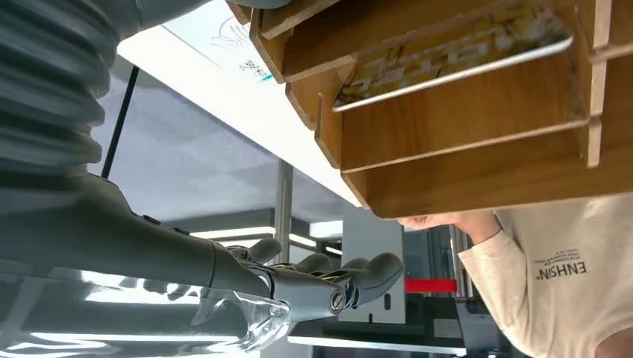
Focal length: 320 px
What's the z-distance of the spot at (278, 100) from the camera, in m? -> 0.310 metres.
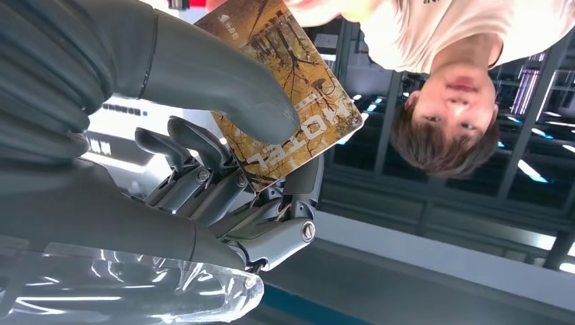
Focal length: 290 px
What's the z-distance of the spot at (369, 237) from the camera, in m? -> 3.061 metres.
